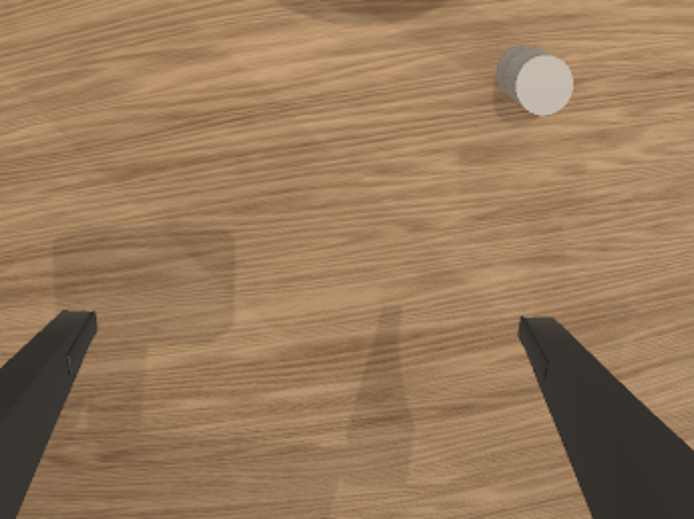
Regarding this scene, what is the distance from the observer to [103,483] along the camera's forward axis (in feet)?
1.267

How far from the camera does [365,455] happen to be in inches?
14.91

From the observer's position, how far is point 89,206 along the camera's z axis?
30.6 centimetres

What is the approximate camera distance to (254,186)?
1.001 ft

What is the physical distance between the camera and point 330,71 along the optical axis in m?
0.283

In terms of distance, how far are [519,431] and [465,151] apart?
175 mm

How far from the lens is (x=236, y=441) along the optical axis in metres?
0.371

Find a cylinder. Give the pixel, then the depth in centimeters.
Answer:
(534, 79), 25.6 centimeters

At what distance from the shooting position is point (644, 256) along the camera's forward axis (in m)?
0.330

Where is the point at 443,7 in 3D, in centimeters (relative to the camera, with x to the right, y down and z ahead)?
(4.3, -10.9, 27.3)

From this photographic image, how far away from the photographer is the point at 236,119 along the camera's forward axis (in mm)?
291

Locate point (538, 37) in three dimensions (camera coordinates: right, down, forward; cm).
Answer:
(8.7, -9.8, 27.9)
